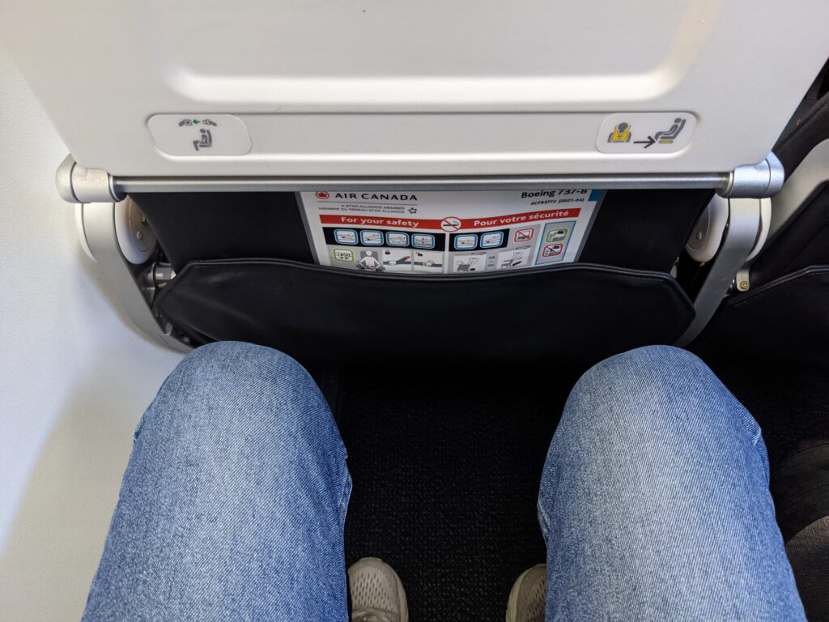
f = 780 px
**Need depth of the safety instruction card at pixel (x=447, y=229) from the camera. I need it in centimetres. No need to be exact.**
52 centimetres

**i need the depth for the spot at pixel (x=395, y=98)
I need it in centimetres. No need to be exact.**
41 centimetres

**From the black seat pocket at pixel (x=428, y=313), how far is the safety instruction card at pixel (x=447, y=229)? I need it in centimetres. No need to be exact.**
10 centimetres

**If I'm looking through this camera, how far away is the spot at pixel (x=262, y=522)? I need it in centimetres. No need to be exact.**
52 centimetres

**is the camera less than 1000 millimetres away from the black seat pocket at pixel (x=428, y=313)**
yes

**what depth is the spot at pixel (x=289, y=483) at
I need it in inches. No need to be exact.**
21 inches

